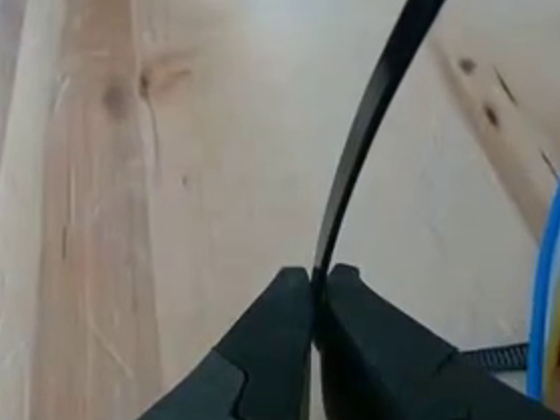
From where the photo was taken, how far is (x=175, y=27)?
22.0 cm

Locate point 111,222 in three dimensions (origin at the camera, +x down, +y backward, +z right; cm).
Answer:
(0.3, -16.4, -4.3)

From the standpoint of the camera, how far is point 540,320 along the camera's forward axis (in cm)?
12.0

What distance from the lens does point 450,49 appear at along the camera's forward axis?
7.10 inches

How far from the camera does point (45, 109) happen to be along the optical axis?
0.20 metres

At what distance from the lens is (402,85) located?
17.5cm

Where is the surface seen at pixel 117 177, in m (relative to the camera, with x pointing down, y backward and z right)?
(-0.009, -0.174, -0.044)

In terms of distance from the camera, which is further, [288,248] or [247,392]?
[288,248]

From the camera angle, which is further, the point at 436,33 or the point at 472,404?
the point at 436,33

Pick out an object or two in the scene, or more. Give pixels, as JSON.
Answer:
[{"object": "thin black zip tie", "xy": [402, 41]}]

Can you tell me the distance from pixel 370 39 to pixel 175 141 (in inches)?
2.56

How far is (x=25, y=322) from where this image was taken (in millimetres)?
148

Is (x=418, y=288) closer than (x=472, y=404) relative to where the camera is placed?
No

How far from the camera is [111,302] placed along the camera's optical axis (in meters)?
0.15

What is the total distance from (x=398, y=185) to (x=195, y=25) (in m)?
0.10

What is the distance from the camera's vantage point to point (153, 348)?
136mm

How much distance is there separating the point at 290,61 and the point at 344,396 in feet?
0.41

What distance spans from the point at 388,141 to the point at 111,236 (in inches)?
2.85
